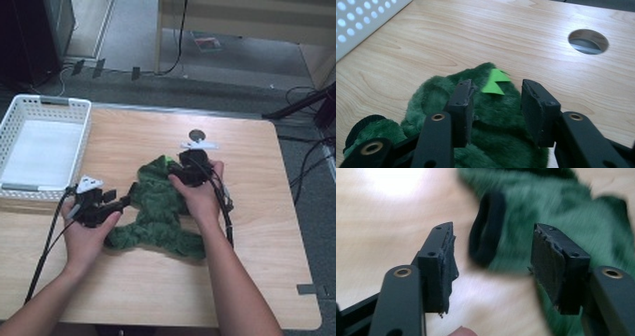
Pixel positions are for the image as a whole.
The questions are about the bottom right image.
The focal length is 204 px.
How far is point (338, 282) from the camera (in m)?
0.106
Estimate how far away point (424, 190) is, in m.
0.165
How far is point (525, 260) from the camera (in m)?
0.144
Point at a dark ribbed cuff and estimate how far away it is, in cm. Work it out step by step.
Position in the image: (486, 233)
Edge pixels: (477, 263), (497, 191)
Apparent span = √((497 - 477)² + (263 - 191)²) = 75 px
True span ≈ 5.0 cm
Depth = focal length · true span / apparent span = 204 · 5.0 / 75 = 13.6 cm
